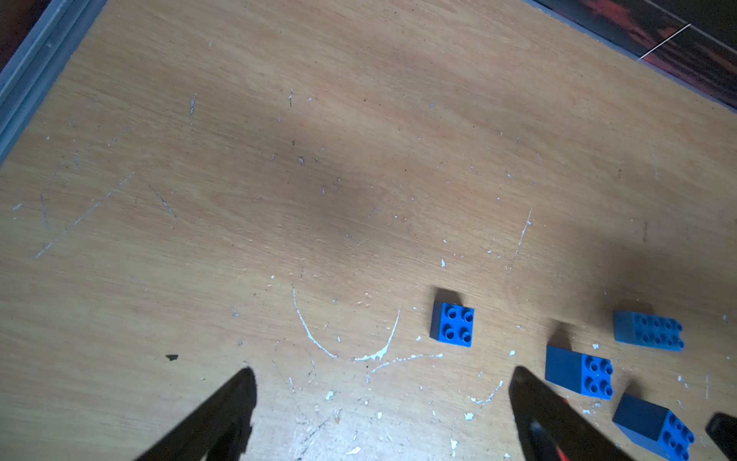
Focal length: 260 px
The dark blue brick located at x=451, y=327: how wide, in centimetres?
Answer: roughly 3.7 cm
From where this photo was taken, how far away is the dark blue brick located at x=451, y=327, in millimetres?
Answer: Somewhere near 233 mm.
